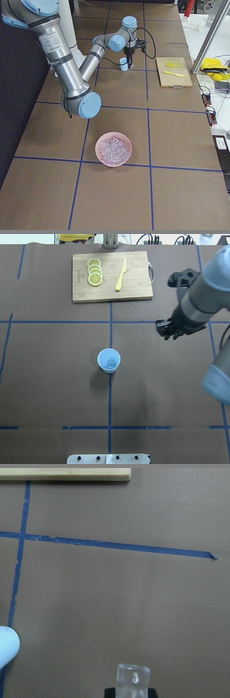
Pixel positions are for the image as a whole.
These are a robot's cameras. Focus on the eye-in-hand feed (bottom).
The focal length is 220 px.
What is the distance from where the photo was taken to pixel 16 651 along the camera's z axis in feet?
1.142

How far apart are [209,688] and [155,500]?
305mm

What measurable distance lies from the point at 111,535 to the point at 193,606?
17.2 cm

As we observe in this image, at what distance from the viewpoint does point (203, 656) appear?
0.341 metres

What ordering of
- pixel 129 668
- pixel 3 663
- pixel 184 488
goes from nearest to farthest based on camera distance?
pixel 129 668
pixel 3 663
pixel 184 488

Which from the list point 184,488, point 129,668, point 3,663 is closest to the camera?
point 129,668

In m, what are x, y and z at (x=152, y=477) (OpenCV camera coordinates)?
(0.061, -0.171, 0.360)

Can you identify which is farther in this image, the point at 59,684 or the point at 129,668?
the point at 59,684

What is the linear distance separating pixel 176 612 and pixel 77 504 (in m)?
0.237

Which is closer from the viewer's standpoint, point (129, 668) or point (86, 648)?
point (129, 668)

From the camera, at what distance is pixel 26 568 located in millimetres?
369

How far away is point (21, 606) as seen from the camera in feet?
1.205

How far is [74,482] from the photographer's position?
0.369 metres

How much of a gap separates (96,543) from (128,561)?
0.195ft

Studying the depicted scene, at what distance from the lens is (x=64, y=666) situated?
35.7 centimetres

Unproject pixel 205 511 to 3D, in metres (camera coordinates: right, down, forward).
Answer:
(0.142, -0.112, 0.351)

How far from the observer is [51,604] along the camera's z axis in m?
0.363

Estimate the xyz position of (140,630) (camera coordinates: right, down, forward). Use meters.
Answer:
(0.040, 0.074, 0.351)

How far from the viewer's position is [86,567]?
0.362 m

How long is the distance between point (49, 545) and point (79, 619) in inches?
5.21

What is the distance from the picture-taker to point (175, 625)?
1.138 feet

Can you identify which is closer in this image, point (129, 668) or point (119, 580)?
point (129, 668)

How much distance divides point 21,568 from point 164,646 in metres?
0.265
